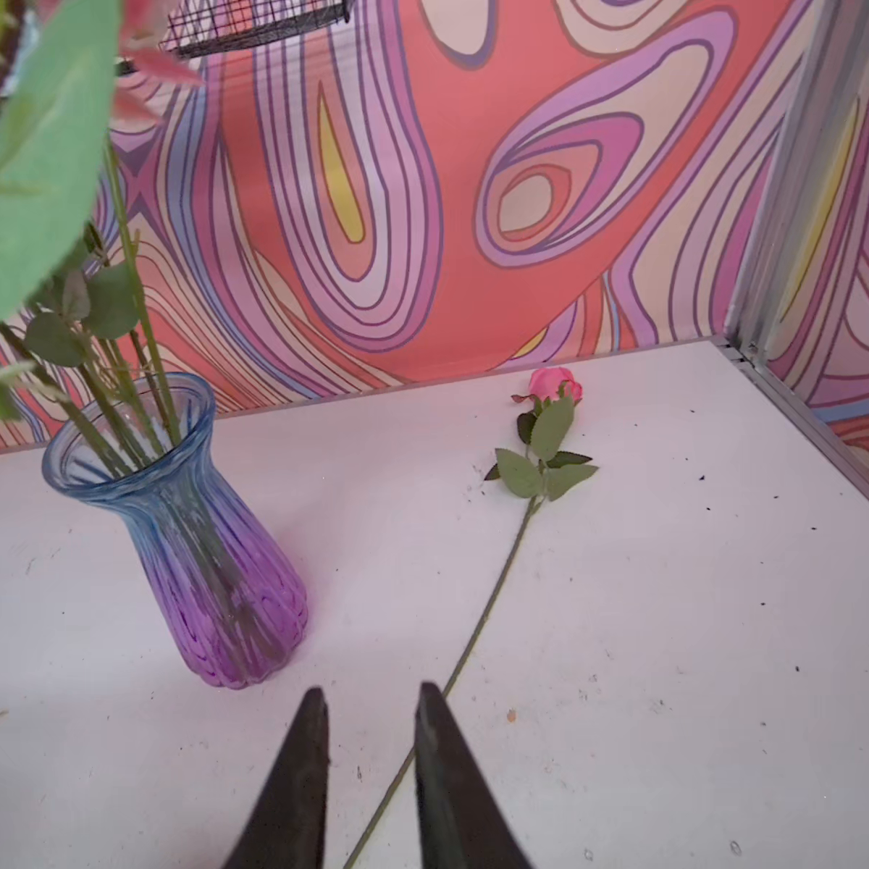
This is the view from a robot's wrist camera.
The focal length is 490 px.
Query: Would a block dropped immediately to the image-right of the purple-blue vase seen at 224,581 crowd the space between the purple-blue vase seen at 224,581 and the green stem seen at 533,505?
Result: yes
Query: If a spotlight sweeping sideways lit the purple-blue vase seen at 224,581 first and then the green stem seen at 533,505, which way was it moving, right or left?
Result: right
